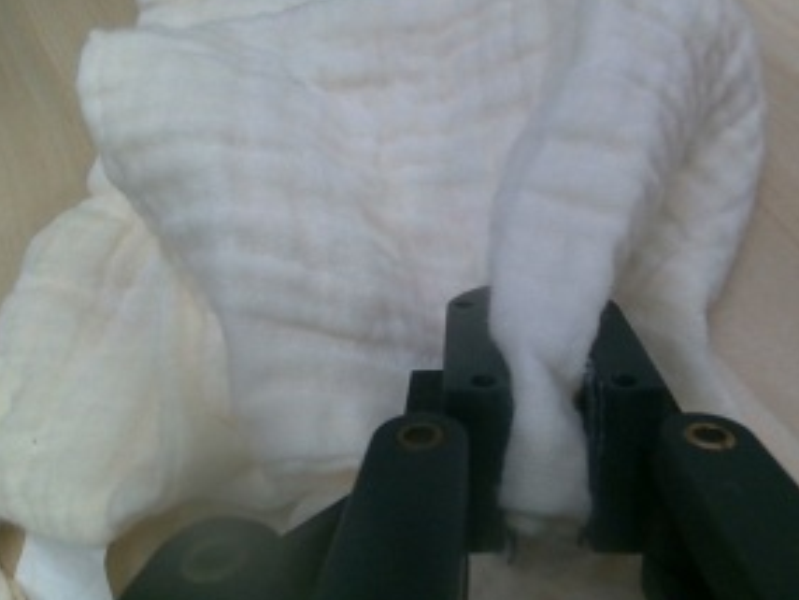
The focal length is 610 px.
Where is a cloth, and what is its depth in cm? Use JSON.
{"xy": [385, 144], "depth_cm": 12.8}
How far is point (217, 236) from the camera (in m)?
0.10
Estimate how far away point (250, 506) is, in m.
0.09
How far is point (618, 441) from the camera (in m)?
0.07
